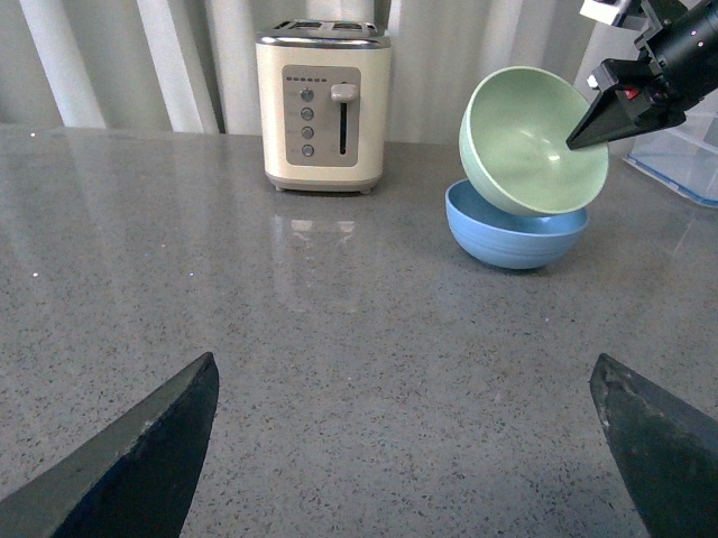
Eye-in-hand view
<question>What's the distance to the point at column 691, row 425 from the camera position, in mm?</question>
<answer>about 76 mm</answer>
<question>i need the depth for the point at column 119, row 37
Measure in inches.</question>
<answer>about 28.3 in</answer>
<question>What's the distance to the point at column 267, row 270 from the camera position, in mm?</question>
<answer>about 418 mm</answer>
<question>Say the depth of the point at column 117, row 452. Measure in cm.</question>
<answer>about 6.8 cm</answer>
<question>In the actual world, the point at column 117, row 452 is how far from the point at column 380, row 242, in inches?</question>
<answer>about 16.2 in</answer>
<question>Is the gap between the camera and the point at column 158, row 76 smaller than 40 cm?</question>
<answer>no</answer>
